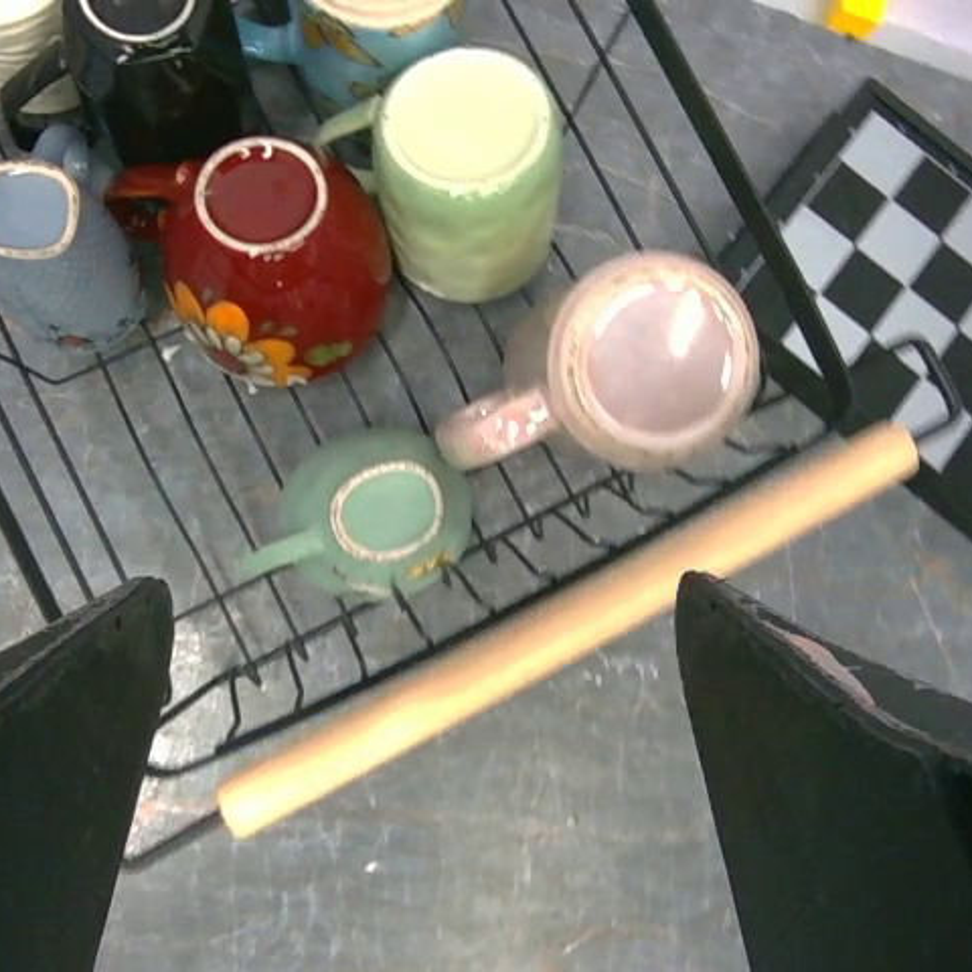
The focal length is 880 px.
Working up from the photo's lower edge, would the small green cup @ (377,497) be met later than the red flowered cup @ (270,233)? No.
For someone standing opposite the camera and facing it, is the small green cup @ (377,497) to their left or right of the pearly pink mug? Right.
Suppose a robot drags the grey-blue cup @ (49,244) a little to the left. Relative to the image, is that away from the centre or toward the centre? Away from the centre.
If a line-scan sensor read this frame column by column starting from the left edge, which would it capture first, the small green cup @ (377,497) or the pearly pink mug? The small green cup.
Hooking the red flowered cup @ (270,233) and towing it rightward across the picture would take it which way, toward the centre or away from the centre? Toward the centre.
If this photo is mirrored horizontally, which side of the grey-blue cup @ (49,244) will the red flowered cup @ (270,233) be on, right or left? Left.
